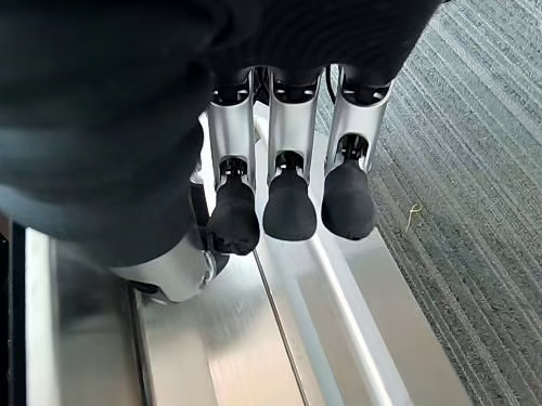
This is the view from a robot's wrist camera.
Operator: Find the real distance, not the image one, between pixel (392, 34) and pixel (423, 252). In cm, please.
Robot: 59.8
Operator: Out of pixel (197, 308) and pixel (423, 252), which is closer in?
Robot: pixel (197, 308)
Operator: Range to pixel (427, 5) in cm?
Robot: 6.5
